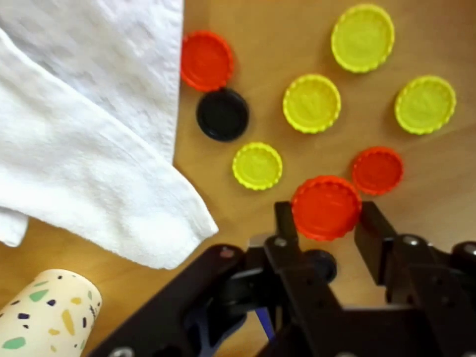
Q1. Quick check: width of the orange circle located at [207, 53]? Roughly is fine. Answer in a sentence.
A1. The real-world width of the orange circle located at [207, 53] is close to 29mm.

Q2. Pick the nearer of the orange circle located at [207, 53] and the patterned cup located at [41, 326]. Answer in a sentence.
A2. Out of the orange circle located at [207, 53] and the patterned cup located at [41, 326], closest to the camera is the orange circle.

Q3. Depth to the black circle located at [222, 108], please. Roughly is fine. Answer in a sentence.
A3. The black circle located at [222, 108] appears at a camera distance of 216mm.

